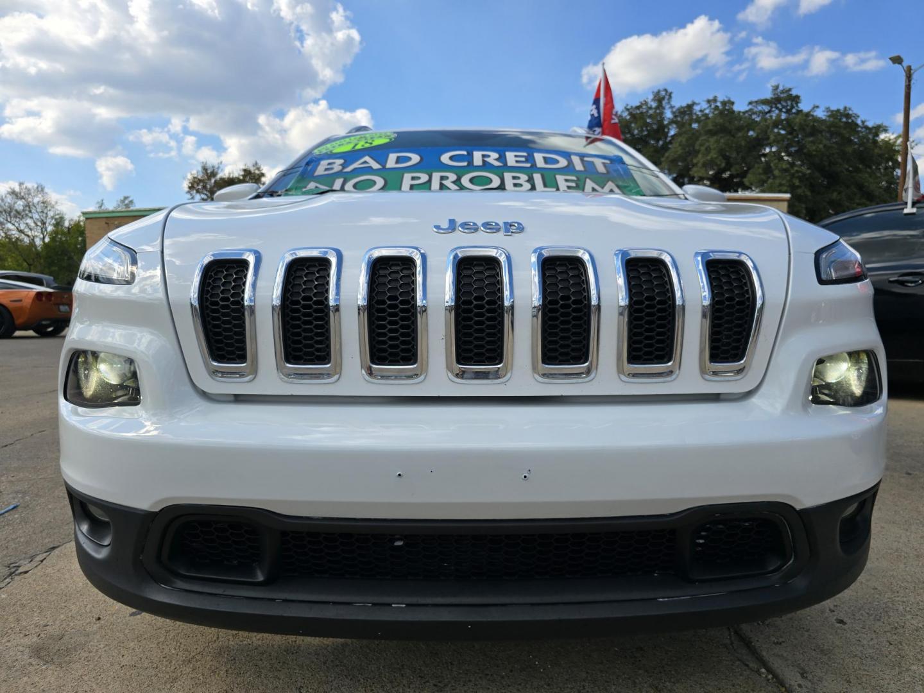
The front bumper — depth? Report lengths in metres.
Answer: 1.70 m.
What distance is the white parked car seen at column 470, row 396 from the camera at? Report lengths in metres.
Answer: 1.77 m.
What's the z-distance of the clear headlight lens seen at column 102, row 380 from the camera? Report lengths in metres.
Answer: 1.84 m.
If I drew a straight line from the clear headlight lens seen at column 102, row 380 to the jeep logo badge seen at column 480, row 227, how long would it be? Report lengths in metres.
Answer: 0.91 m.
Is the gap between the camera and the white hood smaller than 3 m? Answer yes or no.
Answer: Yes.
